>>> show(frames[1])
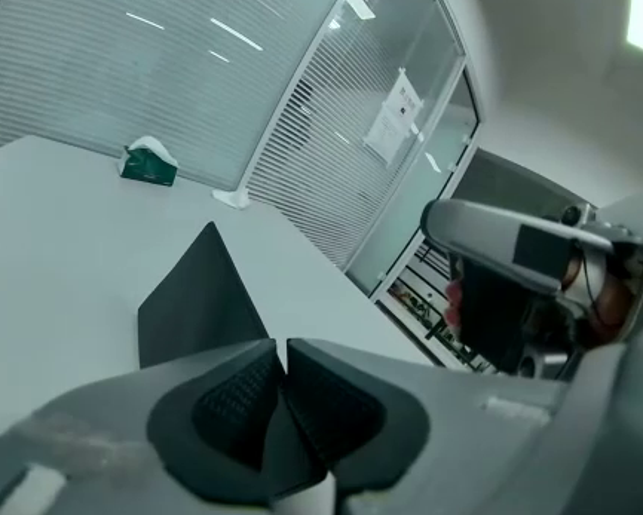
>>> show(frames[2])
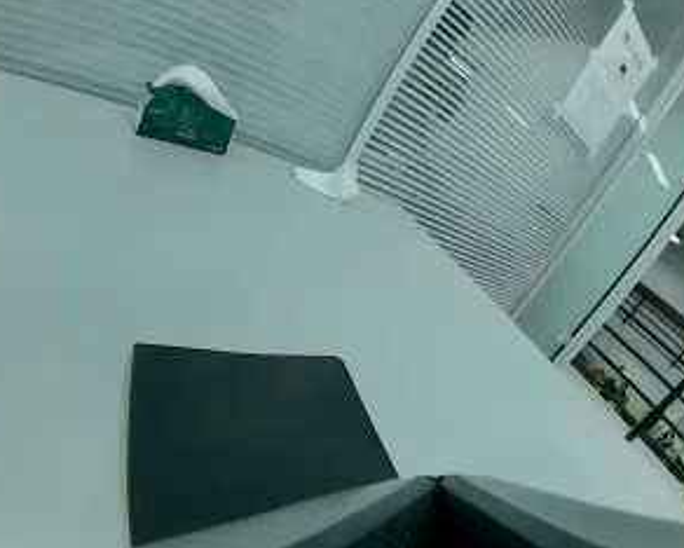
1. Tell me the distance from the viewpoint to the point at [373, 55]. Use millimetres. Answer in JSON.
{"result_mm": 736}
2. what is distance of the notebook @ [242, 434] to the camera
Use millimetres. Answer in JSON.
{"result_mm": 193}
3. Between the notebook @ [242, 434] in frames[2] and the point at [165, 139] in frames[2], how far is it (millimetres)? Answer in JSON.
{"result_mm": 536}
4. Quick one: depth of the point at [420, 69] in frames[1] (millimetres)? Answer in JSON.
{"result_mm": 1035}
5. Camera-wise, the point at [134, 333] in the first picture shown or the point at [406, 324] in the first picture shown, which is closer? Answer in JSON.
{"result": "point at [134, 333] in the first picture shown"}
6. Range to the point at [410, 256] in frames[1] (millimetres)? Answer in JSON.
{"result_mm": 2371}
